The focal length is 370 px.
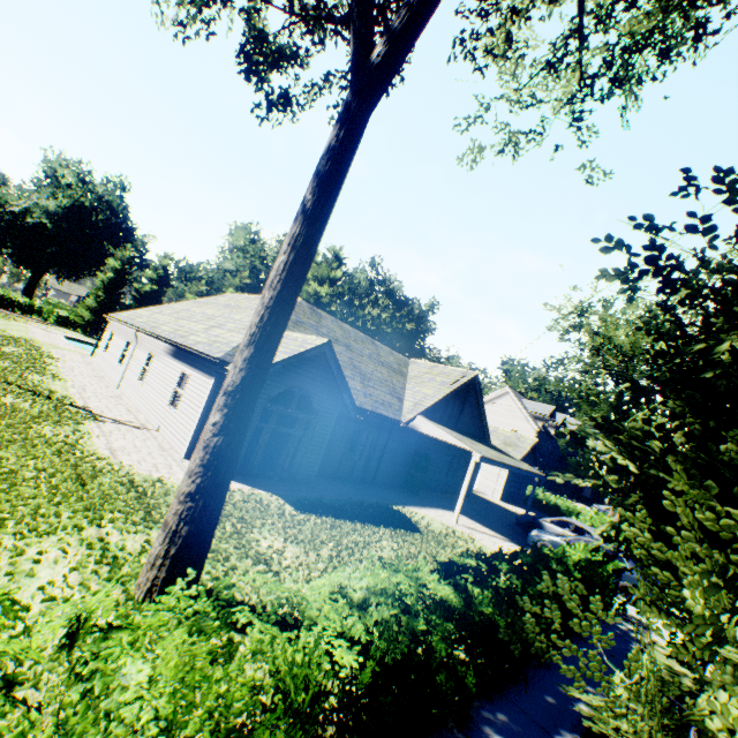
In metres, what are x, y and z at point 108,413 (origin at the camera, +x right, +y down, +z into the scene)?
(-10.04, 1.71, 14.25)

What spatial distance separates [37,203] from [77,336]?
3058 cm

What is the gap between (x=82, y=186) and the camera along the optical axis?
5200 cm

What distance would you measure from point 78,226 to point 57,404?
2174 inches

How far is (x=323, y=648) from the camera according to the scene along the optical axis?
3006 millimetres

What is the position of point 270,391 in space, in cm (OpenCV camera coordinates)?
(-334, 76, 1252)

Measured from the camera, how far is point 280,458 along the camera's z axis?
44.6ft

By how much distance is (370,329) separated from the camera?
2226 inches

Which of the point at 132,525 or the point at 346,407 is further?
the point at 346,407

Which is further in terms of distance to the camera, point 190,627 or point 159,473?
point 159,473

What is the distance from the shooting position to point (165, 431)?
13734 millimetres

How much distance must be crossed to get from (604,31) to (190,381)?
1895 centimetres

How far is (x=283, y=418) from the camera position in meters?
13.4

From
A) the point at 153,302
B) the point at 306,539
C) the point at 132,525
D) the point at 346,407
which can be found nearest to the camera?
the point at 132,525

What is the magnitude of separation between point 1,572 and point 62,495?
2650 millimetres

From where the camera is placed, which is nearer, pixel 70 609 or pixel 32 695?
pixel 70 609

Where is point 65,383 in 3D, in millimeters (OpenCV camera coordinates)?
(-13677, 649, 16609)

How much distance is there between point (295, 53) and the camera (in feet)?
28.2

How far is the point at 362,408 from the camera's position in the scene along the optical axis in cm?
1697

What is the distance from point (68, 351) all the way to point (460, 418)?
92.9 ft

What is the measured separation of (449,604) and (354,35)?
8.49 m

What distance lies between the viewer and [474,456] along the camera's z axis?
16844mm

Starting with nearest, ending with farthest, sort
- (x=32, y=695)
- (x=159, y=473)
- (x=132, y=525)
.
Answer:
(x=32, y=695) < (x=132, y=525) < (x=159, y=473)
